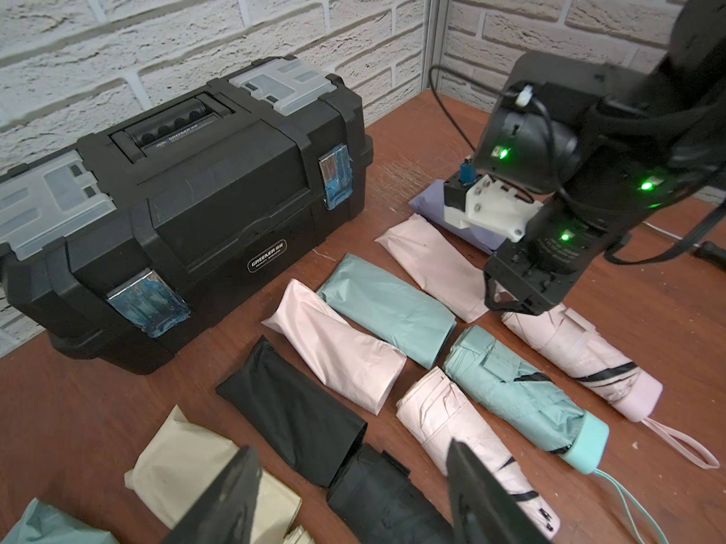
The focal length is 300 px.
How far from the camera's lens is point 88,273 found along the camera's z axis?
25.8cm

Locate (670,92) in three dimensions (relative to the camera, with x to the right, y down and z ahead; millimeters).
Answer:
(178, -97, 184)

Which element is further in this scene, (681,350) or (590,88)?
(681,350)

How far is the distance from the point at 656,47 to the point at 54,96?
830mm

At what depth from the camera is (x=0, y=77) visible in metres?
0.310

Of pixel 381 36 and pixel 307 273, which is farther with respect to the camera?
pixel 381 36

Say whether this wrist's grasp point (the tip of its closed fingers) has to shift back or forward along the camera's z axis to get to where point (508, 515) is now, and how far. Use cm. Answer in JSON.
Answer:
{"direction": "back", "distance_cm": 3.1}

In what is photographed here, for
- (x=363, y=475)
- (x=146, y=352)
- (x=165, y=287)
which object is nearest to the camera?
(x=363, y=475)

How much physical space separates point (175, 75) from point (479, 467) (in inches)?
21.07

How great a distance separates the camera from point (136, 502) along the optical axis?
0.974 ft

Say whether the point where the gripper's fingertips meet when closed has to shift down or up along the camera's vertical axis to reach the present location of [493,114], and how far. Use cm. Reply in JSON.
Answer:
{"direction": "up", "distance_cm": 15.8}

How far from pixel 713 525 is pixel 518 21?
74.4 cm

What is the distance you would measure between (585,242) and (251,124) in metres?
0.346

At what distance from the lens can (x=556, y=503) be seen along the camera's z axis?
0.953ft

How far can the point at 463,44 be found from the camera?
0.705 m

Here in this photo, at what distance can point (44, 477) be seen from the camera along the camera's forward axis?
1.028 ft

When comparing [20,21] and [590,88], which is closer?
[590,88]

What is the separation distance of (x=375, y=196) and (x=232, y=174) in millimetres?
279

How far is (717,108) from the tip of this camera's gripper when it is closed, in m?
0.227

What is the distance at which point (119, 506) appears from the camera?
0.296 metres

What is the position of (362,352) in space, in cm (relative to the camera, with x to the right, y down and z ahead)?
(-0.1, 8.4, 33.7)

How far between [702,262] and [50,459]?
86.4 cm

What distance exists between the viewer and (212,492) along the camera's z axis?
0.228 feet

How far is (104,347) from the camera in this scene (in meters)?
0.290

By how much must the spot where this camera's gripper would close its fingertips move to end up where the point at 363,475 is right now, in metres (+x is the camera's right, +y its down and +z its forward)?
(0.003, 0.120, 0.177)

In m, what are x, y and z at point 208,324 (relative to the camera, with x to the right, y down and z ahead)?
(-0.204, 0.066, 0.395)

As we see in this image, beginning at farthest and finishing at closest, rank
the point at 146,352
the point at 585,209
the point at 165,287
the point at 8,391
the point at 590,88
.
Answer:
the point at 8,391 > the point at 146,352 > the point at 165,287 > the point at 585,209 > the point at 590,88
